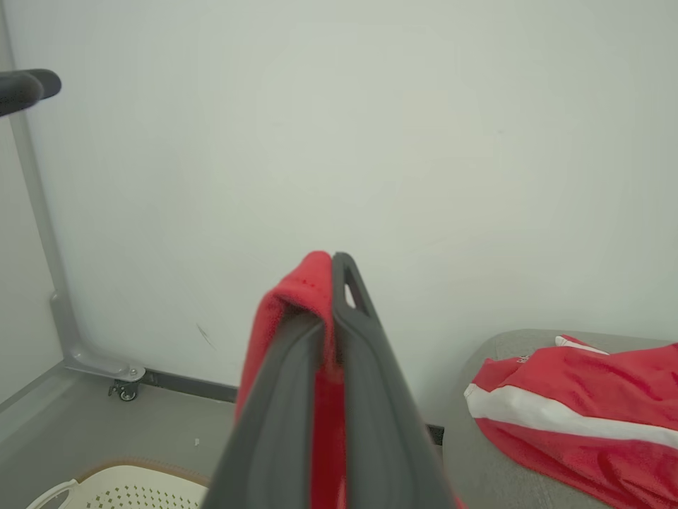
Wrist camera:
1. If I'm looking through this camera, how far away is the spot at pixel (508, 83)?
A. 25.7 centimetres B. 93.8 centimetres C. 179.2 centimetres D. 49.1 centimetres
D.
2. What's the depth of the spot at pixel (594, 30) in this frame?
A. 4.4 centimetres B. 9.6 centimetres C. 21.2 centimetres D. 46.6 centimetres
D.
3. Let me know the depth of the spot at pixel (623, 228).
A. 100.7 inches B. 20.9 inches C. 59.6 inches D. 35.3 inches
B.
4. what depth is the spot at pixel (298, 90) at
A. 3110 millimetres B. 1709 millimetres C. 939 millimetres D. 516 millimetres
D.
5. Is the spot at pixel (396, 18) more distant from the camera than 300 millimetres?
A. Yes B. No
A.
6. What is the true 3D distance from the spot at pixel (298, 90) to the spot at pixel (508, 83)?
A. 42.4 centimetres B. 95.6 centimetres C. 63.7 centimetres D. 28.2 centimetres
D.
